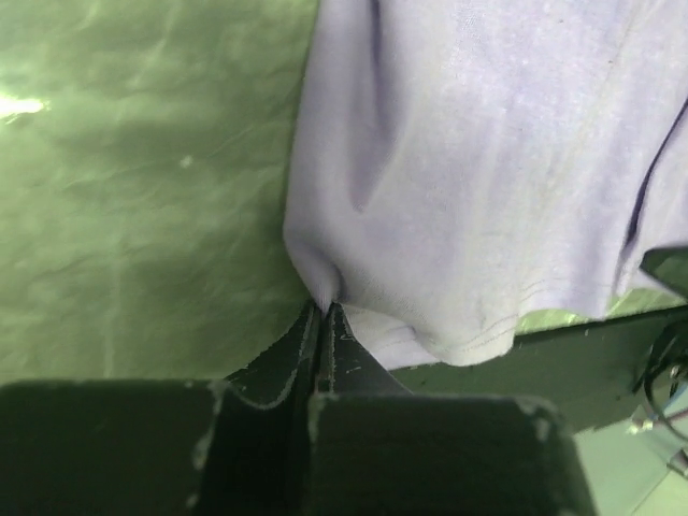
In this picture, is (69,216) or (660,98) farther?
(660,98)

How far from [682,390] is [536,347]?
29.9 cm

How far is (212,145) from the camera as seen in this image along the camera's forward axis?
4.31 inches

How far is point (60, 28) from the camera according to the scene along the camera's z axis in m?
0.085

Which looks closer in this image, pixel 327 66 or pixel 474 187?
pixel 327 66

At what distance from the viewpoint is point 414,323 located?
16.5cm

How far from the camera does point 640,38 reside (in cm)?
15.7

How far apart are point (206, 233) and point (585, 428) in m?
0.369

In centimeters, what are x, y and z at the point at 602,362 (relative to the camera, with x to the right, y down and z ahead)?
(18.9, 7.4, 30.3)

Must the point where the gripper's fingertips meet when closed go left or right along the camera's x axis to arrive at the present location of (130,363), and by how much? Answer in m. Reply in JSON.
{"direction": "left", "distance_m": 0.060}

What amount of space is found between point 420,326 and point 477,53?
99 millimetres

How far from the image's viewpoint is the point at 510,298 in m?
0.191

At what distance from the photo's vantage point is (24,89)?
0.285ft

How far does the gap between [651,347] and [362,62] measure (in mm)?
356

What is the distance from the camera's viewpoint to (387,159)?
0.413ft

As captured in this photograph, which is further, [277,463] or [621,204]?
[621,204]

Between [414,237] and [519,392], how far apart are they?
17.3 centimetres

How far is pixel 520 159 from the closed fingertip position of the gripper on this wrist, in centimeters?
9.1

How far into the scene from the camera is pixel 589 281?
8.48 inches

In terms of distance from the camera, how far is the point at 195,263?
0.124 meters

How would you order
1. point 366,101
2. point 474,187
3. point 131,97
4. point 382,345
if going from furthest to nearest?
point 382,345 > point 474,187 > point 366,101 > point 131,97

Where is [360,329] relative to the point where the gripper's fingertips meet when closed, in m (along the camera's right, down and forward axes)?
(0.013, 0.008, 0.011)

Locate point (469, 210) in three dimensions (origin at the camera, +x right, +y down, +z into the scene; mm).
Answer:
(46, -18, 153)

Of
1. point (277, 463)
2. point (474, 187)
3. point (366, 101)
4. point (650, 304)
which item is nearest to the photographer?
point (277, 463)

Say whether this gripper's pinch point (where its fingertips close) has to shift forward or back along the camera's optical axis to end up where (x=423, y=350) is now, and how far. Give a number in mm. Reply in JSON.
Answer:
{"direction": "forward", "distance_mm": 39}

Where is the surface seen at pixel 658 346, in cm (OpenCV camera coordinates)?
(25.5, 6.9, 33.6)

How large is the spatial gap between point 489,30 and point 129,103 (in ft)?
0.339
